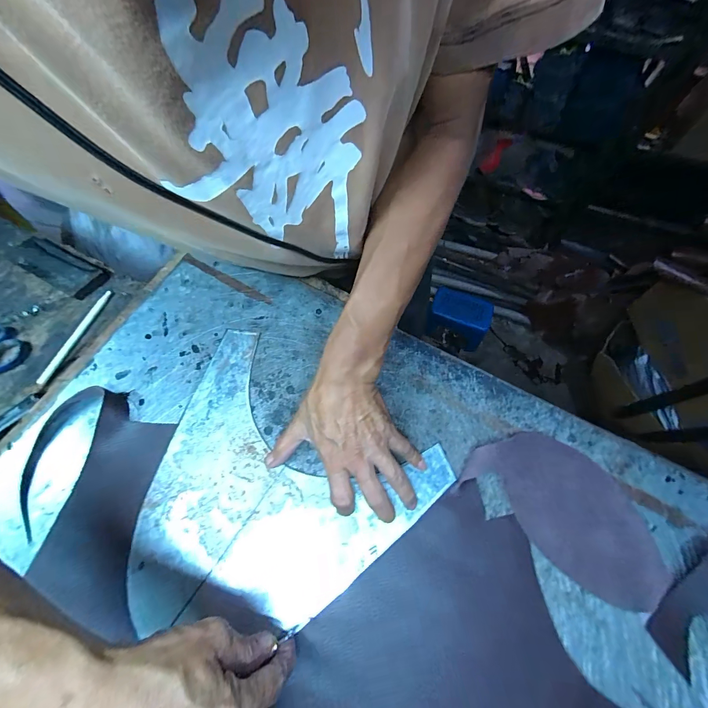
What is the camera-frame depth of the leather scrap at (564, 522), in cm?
33.7
